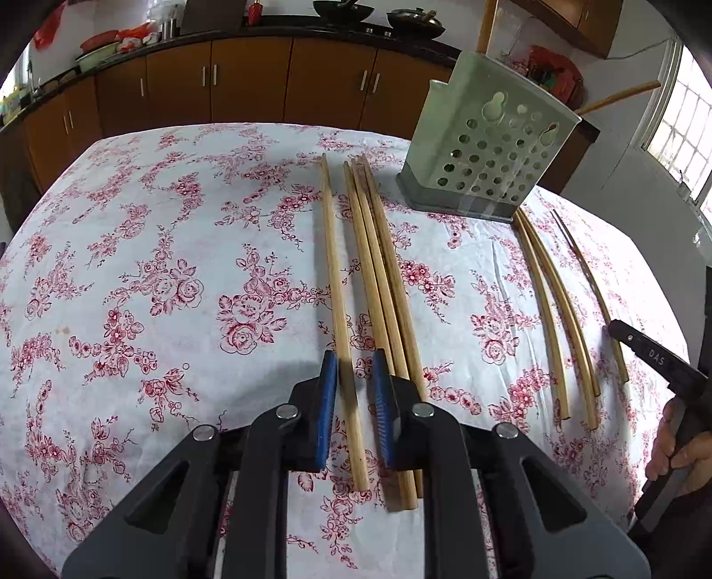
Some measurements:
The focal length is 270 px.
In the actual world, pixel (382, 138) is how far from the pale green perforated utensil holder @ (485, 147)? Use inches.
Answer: About 6.3 in.
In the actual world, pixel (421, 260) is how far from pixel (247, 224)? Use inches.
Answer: About 4.9 in.
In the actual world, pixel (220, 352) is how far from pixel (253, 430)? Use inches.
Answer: About 2.7 in.
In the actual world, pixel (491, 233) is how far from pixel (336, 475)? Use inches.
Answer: About 9.2 in.
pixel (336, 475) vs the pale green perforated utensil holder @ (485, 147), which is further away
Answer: The farther one is the pale green perforated utensil holder @ (485, 147).
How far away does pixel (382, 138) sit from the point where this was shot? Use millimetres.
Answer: Roughly 303 mm from the viewpoint.
